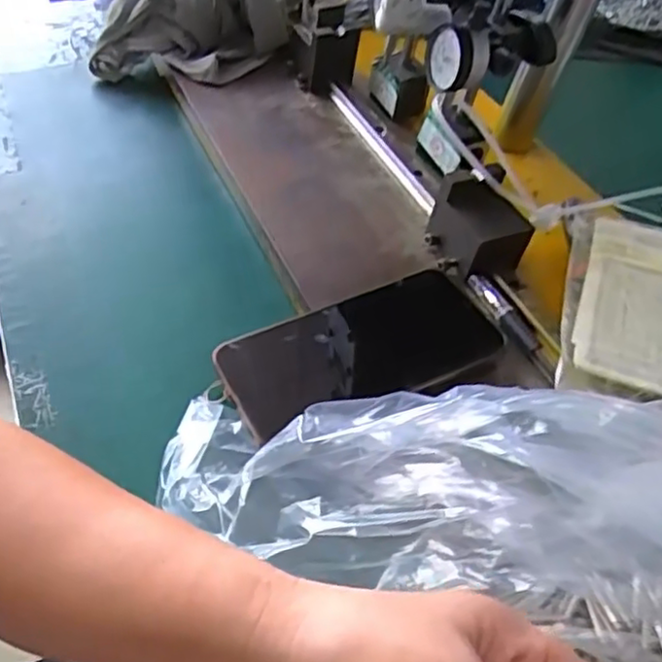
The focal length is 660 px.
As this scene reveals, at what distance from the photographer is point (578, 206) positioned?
482mm

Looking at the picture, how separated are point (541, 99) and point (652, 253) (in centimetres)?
15.2

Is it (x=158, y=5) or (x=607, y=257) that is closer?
(x=607, y=257)

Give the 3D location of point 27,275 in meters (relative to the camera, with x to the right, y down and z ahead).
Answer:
(-0.217, -0.039, 0.439)

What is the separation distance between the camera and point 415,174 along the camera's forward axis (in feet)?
1.677

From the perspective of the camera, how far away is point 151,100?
1.953ft

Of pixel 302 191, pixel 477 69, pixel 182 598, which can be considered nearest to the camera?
pixel 182 598

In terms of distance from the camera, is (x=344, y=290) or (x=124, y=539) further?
(x=344, y=290)

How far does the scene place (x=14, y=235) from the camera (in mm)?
463

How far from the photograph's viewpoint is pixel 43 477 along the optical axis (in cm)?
27.6

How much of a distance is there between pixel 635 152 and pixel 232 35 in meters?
0.439

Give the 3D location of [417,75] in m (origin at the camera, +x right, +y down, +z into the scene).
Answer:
(0.059, -0.197, 0.544)

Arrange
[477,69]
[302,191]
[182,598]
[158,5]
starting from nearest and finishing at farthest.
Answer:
[182,598] → [477,69] → [302,191] → [158,5]

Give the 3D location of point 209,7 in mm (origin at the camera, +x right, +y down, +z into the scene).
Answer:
(-113, -283, 583)

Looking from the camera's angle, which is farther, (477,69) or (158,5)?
(158,5)

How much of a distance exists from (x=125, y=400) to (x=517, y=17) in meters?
0.350

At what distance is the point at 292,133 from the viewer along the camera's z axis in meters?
0.542

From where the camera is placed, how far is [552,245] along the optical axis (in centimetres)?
49.4

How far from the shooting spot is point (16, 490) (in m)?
0.266

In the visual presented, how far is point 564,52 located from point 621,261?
16.0 centimetres

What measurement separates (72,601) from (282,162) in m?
0.361

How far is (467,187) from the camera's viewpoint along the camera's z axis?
17.70 inches

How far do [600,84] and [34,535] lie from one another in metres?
0.686
